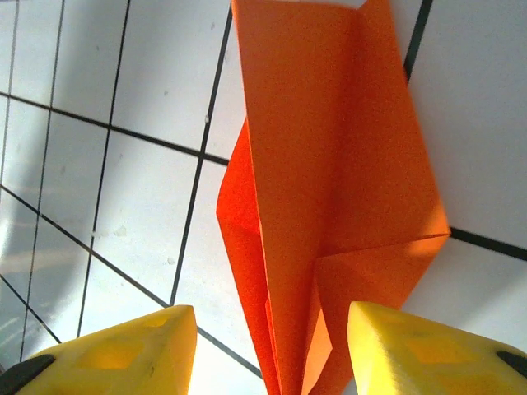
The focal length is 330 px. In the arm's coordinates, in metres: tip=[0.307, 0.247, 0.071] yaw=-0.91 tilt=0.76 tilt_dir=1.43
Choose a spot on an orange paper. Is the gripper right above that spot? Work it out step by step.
Orange paper: pixel (332, 217)
Where the gripper would land: (326, 293)
Offset right in the picture: about -0.001 m
Offset up in the picture: about 0.029 m
Picture right, in the arm's axes = (cos(yaw), sin(yaw)) = (cos(-0.91), sin(-0.91)) = (0.614, -0.790)
Picture up, in the arm's axes = (-sin(yaw), cos(yaw)) = (0.790, 0.614)
Move = offset right * picture right + offset up * picture up = -0.001 * (0.614, -0.790) + 0.029 * (0.790, 0.614) = (0.022, 0.019) m
Goal = tip + move = (0.307, 0.247) + (0.022, 0.019) = (0.329, 0.266) m
Length of the move = sqrt(0.022^2 + 0.019^2) = 0.029 m
Lined up (within 0.02 m)? 0.029 >= 0.02, so no
